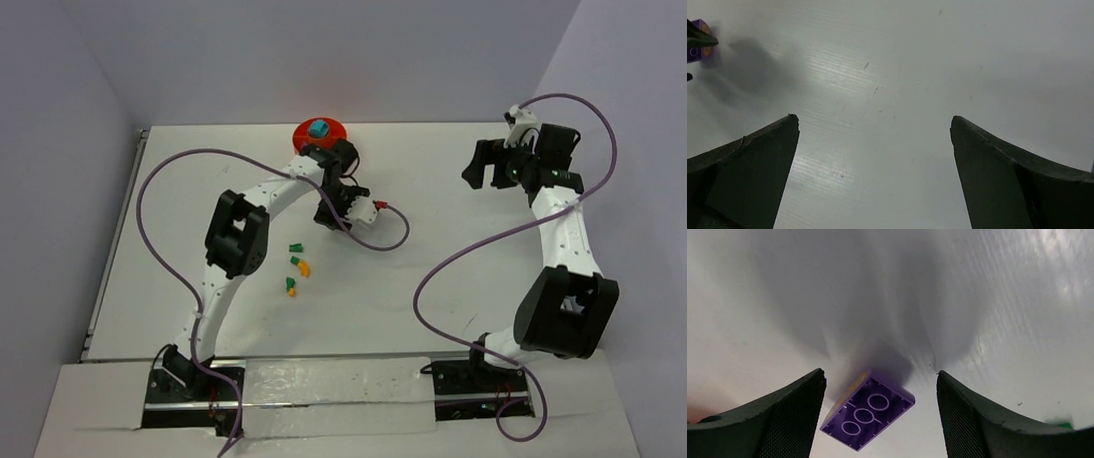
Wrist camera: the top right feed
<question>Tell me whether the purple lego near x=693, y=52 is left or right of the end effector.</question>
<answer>left</answer>
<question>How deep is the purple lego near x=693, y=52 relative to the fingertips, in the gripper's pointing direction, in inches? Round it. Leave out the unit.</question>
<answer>8</answer>
